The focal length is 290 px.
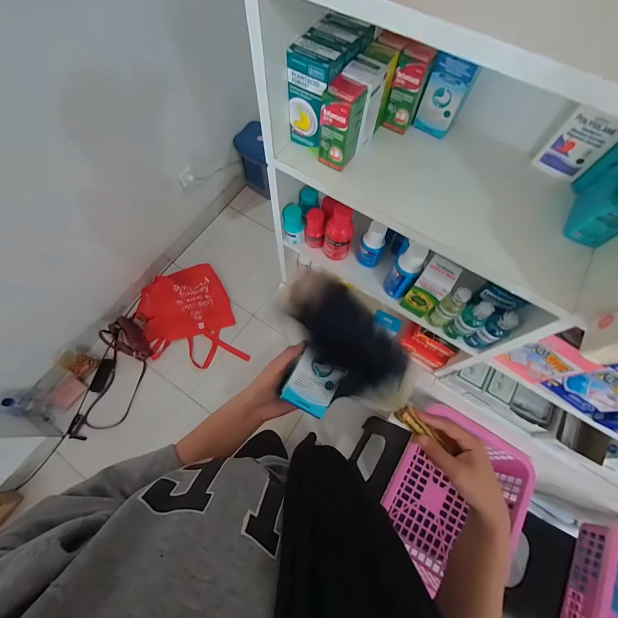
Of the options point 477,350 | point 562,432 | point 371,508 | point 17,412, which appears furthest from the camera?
point 17,412

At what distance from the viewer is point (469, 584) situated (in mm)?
332

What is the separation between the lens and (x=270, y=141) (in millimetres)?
446

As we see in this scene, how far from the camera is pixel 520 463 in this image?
30.87 inches

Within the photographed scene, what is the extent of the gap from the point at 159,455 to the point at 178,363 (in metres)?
1.161

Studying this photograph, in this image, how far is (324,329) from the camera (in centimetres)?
36.4

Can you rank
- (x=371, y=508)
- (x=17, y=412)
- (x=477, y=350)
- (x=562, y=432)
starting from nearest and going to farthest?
(x=371, y=508), (x=477, y=350), (x=562, y=432), (x=17, y=412)

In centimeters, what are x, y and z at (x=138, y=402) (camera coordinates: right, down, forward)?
(-80.0, 43.8, 137.8)

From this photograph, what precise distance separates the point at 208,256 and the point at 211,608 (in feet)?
5.685

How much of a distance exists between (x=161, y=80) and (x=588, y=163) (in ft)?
4.034

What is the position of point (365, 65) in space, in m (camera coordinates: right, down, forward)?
(0.074, -0.321, 0.388)

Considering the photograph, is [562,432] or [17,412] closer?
[562,432]

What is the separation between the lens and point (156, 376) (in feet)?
4.660

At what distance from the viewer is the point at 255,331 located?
58.57 inches

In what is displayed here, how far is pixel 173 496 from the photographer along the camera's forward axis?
263 mm

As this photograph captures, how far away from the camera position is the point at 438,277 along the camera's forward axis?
19.41 inches

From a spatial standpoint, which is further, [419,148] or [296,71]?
[419,148]

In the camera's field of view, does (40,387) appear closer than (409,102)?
No

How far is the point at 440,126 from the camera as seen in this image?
47.5cm

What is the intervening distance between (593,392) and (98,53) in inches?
51.32

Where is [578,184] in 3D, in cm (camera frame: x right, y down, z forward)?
(41.5, -19.2, 45.3)

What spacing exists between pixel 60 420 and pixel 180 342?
24.07 inches

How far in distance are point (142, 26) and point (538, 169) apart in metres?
1.099
